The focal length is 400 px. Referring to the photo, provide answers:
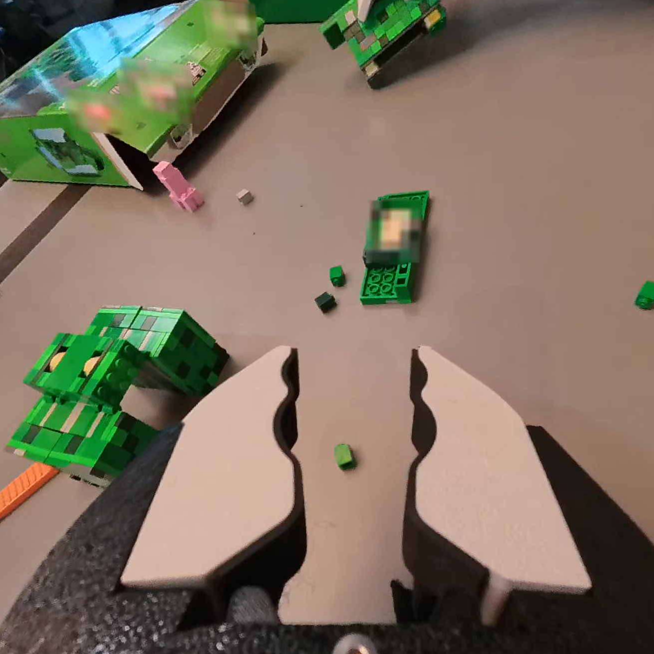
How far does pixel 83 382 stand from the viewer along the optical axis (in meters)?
0.201

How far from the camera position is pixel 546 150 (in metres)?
0.289

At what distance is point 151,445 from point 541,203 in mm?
267

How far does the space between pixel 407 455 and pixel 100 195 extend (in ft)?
1.496

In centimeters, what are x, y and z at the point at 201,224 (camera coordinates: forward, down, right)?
(37.9, -8.6, -10.9)

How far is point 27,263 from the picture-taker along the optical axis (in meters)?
0.441

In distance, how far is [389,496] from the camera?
179mm

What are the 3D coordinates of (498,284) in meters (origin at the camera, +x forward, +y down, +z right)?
(0.234, -0.022, 0.101)

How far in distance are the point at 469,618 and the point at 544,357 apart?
0.173 m

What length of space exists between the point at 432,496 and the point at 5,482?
311mm

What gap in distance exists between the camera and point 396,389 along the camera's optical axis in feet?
0.701

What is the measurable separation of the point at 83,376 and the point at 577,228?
28.2 cm

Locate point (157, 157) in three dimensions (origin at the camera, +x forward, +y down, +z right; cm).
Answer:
(41.8, -15.4, -15.7)

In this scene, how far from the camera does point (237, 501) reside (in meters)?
0.072

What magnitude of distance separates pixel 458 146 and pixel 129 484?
33.0 centimetres

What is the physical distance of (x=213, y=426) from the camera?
9.1 centimetres

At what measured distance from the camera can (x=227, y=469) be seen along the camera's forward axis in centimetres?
7.9

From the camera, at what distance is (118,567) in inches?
2.39
